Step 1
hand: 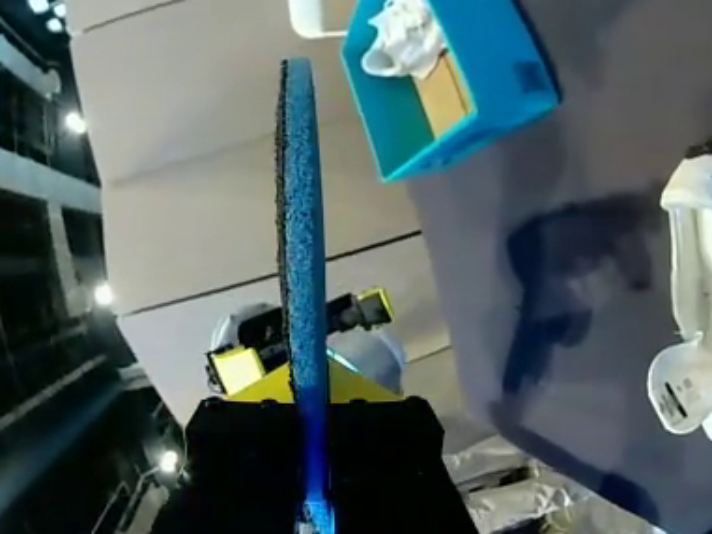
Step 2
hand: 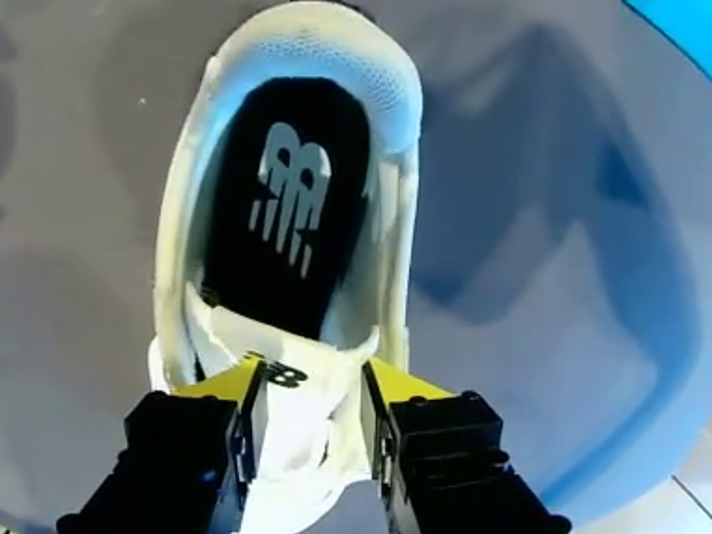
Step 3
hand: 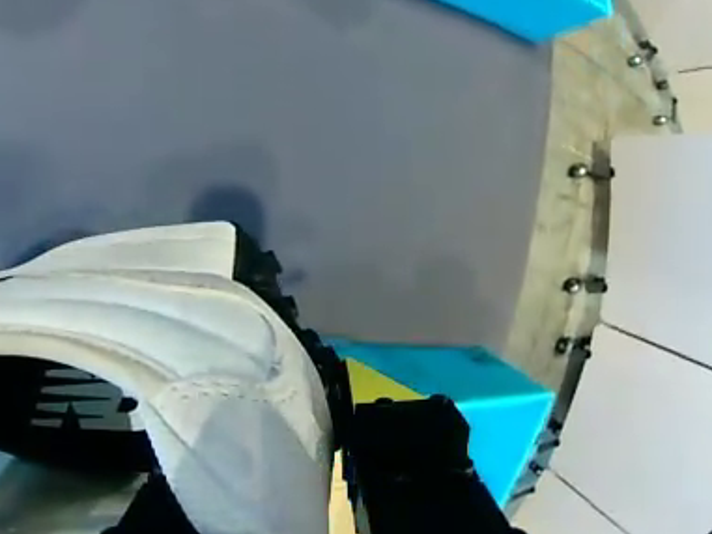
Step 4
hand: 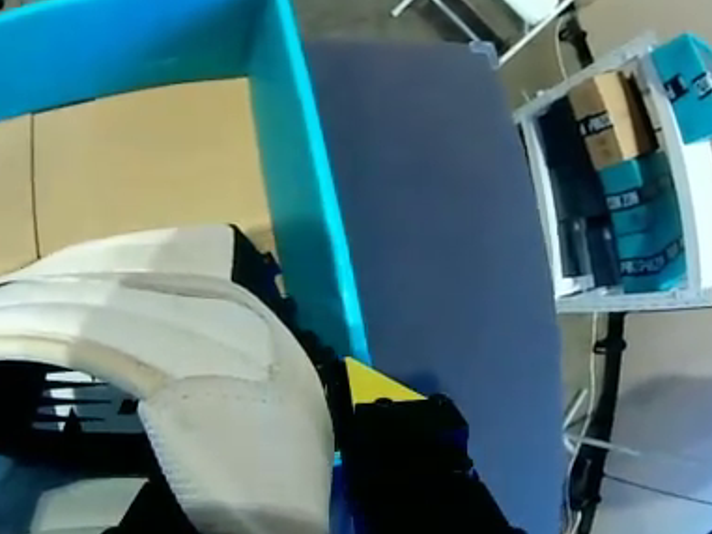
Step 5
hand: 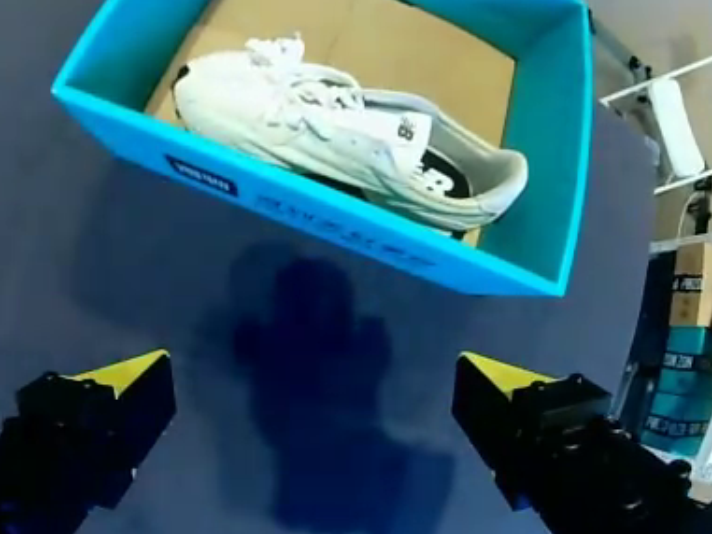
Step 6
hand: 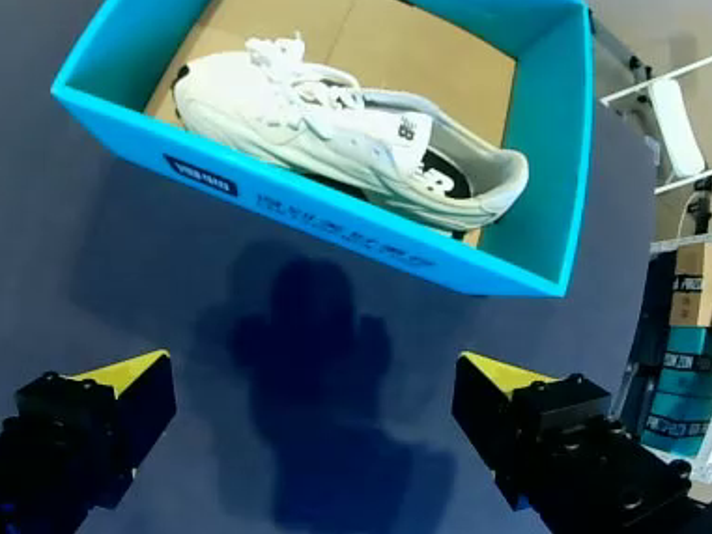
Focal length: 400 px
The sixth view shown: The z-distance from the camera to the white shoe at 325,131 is 25 cm.
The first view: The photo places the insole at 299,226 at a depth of 8 cm.
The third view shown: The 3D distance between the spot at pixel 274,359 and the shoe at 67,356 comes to 5 cm.
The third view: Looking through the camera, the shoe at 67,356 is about 7 cm away.
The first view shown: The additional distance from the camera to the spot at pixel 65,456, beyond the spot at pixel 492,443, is 239 cm.
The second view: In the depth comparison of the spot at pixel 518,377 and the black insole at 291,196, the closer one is the black insole at 291,196.
